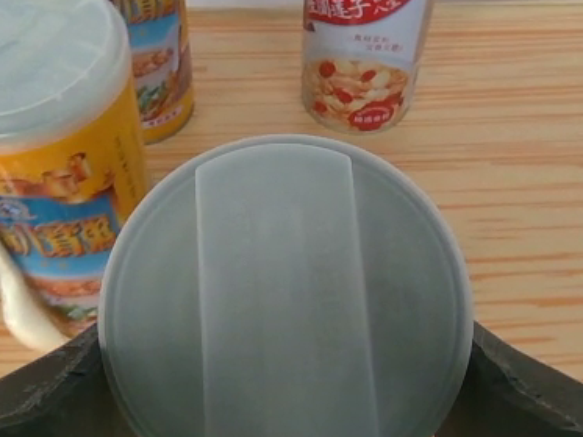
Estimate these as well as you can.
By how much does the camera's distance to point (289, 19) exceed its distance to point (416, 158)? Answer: ~64 millimetres.
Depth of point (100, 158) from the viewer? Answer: ~180 millimetres.
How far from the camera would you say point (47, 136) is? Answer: ~162 millimetres.
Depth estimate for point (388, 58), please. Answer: ~304 millimetres.
